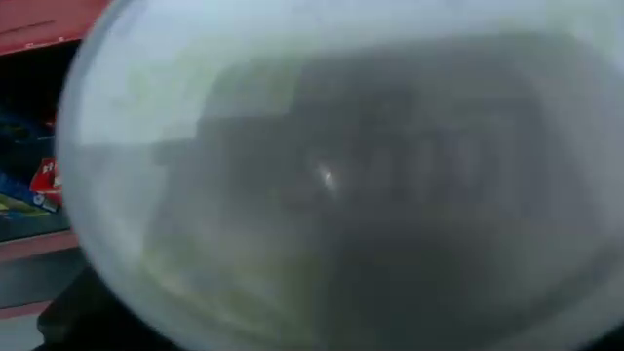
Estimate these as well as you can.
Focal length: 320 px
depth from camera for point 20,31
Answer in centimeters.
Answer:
Close to 24 cm.
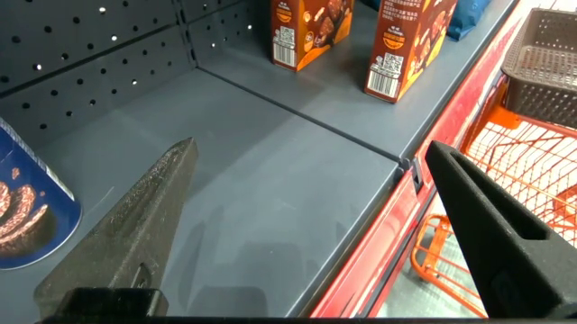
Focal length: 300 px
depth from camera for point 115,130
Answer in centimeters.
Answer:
Close to 33 cm.
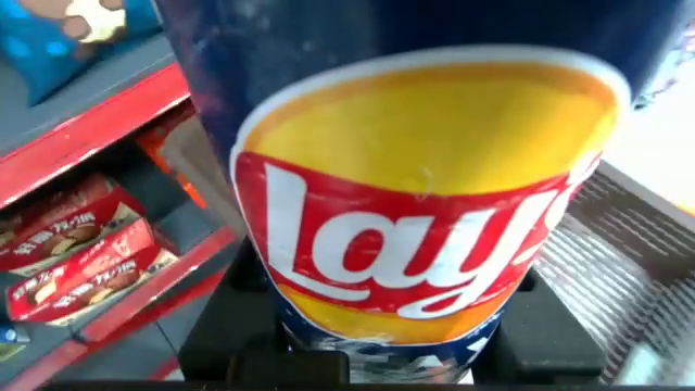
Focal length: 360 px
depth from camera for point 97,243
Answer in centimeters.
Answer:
Close to 60 cm.
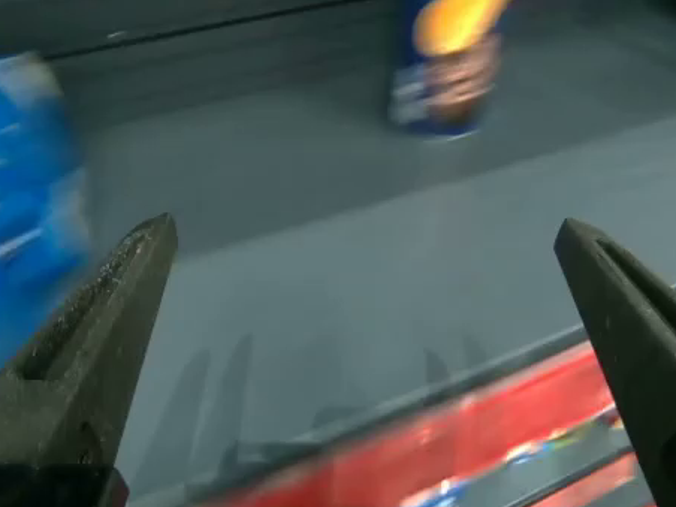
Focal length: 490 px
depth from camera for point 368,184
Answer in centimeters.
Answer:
Close to 33 cm.
